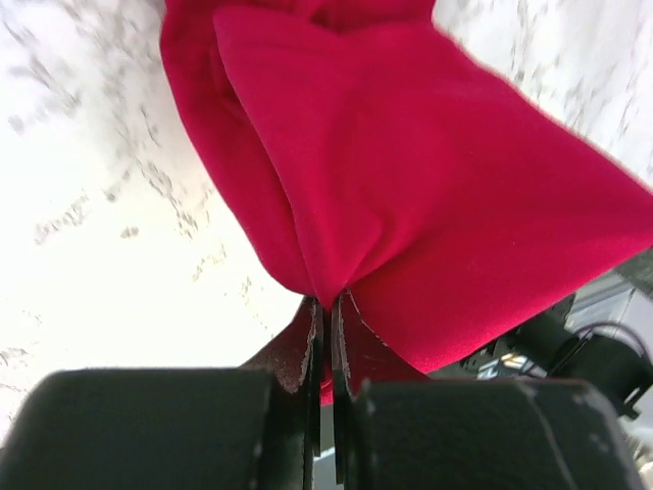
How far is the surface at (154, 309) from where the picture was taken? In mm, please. Approximately 276mm
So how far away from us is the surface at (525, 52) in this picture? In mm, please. Approximately 342mm
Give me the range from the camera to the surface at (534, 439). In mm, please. Approximately 30mm
